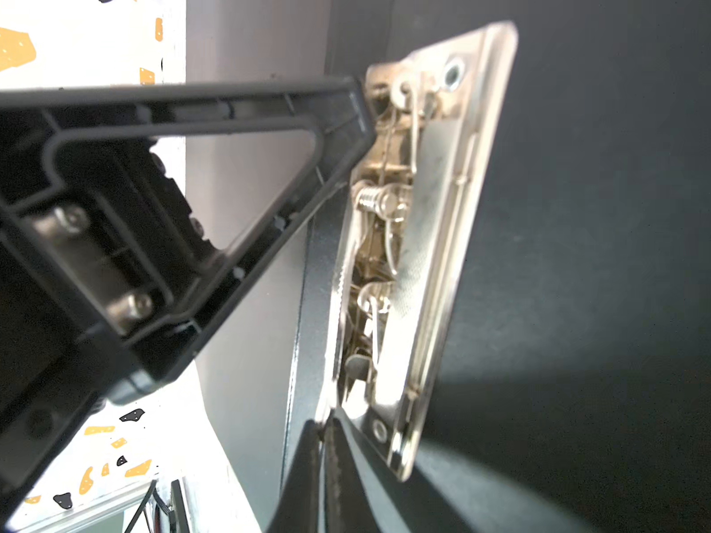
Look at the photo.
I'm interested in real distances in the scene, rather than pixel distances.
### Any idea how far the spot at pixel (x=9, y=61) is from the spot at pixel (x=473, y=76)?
20.7 inches

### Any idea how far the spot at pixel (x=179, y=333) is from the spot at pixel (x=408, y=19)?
3.3 inches

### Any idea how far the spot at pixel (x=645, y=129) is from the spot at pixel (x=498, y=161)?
0.7 inches

